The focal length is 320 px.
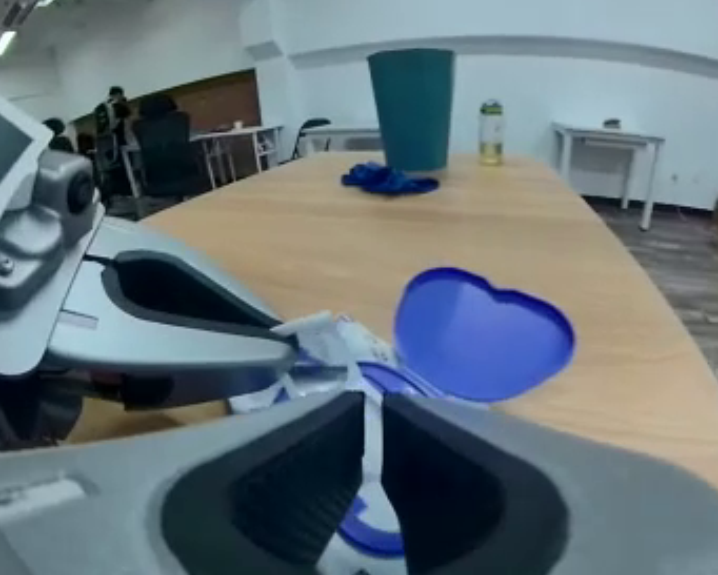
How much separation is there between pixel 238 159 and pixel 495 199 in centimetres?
367.3

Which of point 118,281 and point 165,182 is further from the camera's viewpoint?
point 165,182

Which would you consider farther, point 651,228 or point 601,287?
point 651,228

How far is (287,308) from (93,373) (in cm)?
20.3

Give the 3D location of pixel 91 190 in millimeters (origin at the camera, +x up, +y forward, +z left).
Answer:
(35, 105, 110)

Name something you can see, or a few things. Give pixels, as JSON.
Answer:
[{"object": "thin white strip", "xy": [373, 426]}]

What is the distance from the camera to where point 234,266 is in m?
0.37

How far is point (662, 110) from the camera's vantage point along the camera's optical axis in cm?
173.8

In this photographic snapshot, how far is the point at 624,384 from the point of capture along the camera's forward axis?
0.18m

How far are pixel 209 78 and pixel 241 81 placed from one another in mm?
502

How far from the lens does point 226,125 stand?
11.032 feet

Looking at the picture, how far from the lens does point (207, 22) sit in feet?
8.66

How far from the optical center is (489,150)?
0.76 m

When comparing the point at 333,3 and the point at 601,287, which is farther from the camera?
the point at 333,3

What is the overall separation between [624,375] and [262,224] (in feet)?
1.56

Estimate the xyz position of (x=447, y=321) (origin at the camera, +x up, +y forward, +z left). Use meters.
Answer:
(-0.021, 0.184, -0.052)

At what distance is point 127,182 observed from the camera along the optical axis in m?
3.55

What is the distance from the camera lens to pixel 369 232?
1.392 feet
